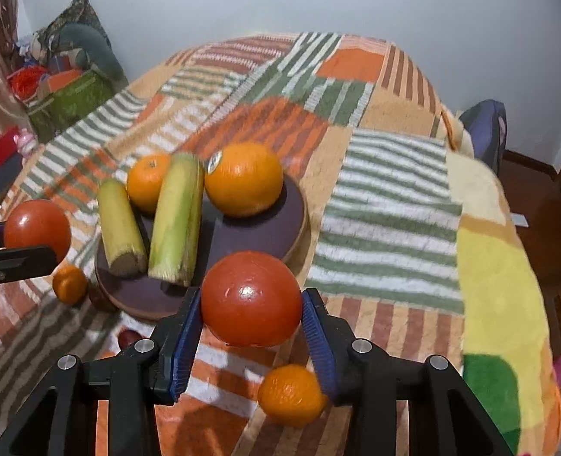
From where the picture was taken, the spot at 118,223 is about 18.7 cm away.
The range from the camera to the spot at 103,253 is 20.2 cm.
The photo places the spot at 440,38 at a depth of 87.0 cm.
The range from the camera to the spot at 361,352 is 7.5 cm.
